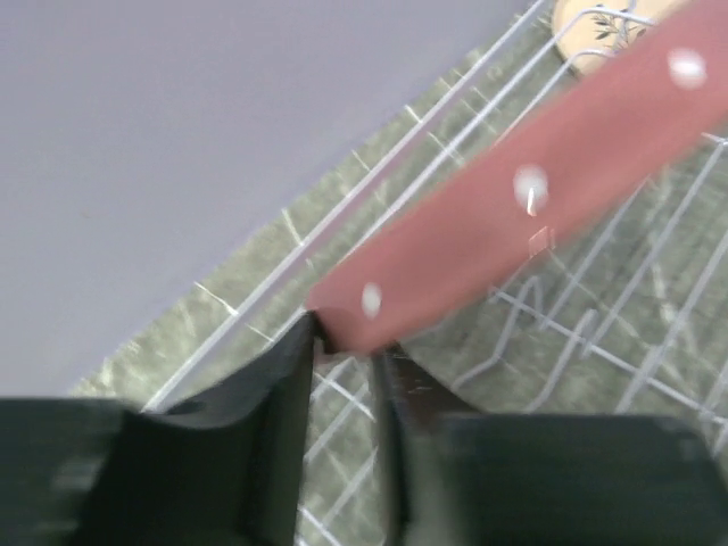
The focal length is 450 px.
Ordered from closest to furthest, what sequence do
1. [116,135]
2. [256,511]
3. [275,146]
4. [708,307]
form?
[256,511], [116,135], [708,307], [275,146]

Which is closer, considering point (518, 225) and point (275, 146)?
point (518, 225)

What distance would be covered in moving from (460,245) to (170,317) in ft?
0.92

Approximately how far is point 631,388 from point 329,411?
183mm

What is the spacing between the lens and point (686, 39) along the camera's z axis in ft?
0.36

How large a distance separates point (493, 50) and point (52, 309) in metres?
0.43

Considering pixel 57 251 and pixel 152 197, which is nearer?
pixel 57 251

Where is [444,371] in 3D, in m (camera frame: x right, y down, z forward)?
(0.052, 0.061, 0.286)

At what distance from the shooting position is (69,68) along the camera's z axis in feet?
0.72

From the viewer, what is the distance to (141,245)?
30.6cm

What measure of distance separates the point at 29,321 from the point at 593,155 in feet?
1.06

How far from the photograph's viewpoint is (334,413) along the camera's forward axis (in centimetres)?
28.4

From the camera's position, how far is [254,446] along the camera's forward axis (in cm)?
8.0

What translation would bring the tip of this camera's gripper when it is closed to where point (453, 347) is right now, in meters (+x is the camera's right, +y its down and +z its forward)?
(0.065, 0.029, 0.142)

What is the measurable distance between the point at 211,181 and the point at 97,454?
0.30 m

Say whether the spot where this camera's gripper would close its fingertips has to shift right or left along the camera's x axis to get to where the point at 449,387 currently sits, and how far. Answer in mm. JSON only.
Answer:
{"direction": "right", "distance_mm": 23}

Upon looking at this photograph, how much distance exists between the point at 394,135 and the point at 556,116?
0.28 meters

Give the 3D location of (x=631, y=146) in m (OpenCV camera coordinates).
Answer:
(0.069, -0.033, 0.113)

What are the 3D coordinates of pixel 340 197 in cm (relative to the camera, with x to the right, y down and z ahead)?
(-1.8, -6.5, 36.9)

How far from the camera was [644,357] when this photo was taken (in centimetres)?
26.8

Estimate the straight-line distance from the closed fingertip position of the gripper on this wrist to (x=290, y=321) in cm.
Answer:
17.5

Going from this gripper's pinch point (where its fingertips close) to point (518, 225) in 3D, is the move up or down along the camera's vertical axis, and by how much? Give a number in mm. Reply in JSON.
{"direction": "up", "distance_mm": 31}

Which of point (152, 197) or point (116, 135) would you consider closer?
point (116, 135)

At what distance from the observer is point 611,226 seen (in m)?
0.31

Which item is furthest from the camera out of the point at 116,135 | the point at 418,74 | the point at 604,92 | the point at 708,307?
the point at 418,74

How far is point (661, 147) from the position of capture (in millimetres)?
111

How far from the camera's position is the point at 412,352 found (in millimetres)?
111
